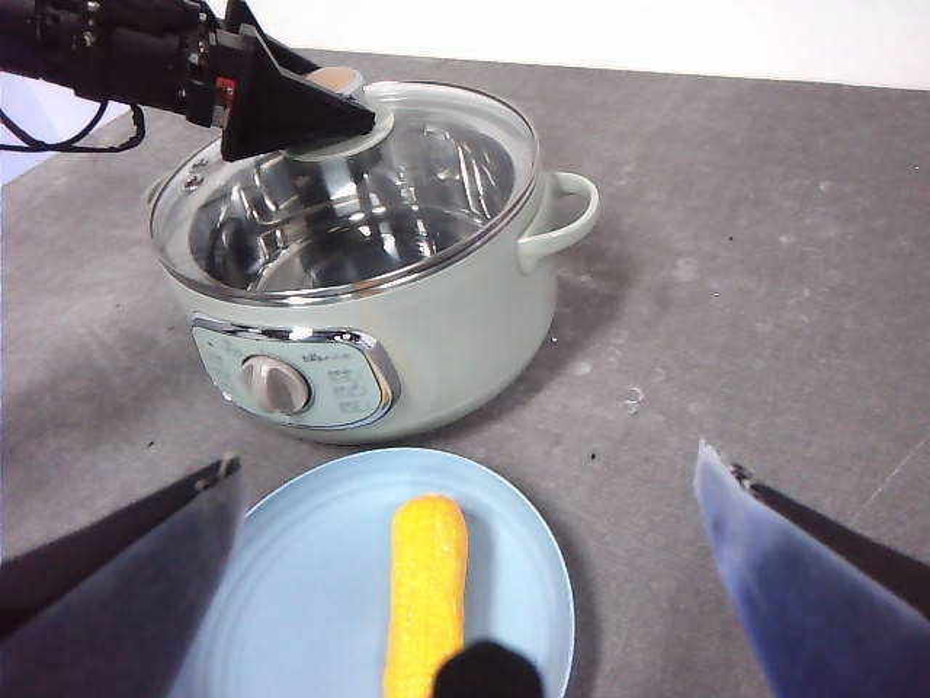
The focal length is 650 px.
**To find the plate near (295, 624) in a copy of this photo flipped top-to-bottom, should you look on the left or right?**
left

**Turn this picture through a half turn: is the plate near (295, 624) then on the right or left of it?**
right

